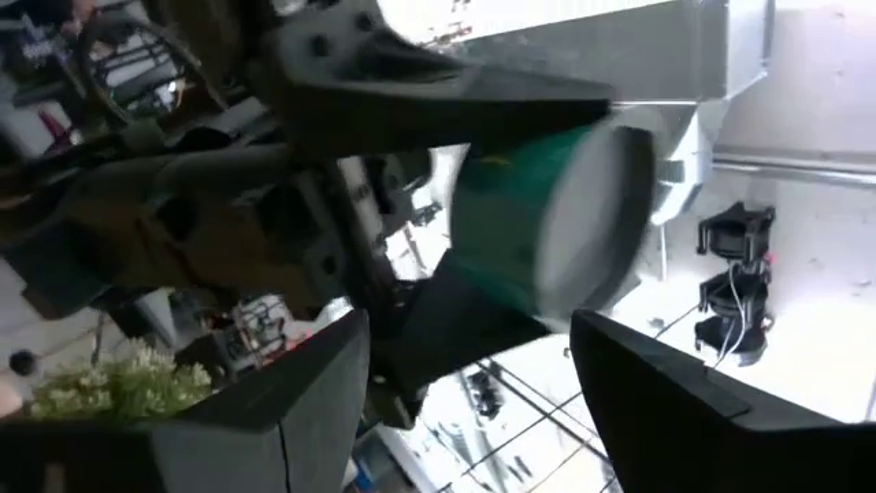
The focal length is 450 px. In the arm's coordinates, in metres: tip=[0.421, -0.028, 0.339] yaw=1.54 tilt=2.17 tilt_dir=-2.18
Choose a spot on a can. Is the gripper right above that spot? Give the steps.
Can: at (548, 219)
Spot straight below the gripper: (477, 325)
Offset right in the image ≈ -0.006 m, after correcting for the viewing angle (in raw pixels, the point is right of the landing spot)
Offset up in the image ≈ -0.015 m, after correcting for the viewing angle (in raw pixels, the point is above the landing spot)
Image right, in the arm's axes = (cos(yaw), sin(yaw)) = (cos(1.54), sin(1.54)) = (0.031, 1.000)
Image up, in the arm's axes = (-sin(yaw), cos(yaw)) = (-1.000, 0.031)
Move = offset right * image right + offset up * image up = -0.006 * (0.031, 1.000) + (-0.015) * (-1.000, 0.031) = (0.015, -0.006) m
Goal = tip + move = (0.421, -0.028) + (0.015, -0.006) = (0.436, -0.034) m
Distance to move = sqrt(0.015^2 + (-0.006)^2) = 0.016 m
Lined up (within 0.02 m)? 0.016 < 0.02, so yes
